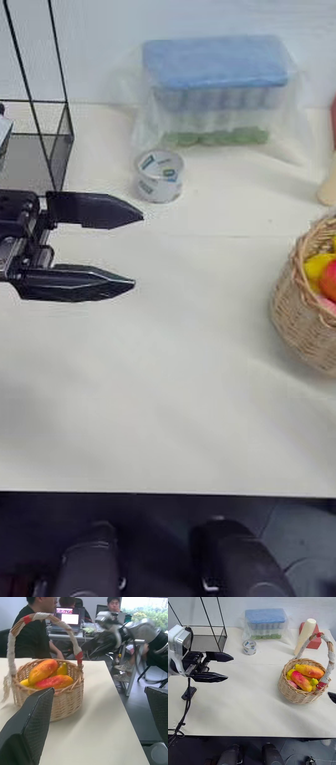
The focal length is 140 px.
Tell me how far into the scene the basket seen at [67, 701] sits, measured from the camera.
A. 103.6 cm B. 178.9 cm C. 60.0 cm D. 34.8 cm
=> D
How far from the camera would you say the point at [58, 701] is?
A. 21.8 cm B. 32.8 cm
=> B
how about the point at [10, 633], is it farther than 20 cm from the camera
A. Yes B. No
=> A
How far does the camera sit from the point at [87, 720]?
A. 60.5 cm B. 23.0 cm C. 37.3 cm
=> C
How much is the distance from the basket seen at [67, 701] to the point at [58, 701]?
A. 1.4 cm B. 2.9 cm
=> B
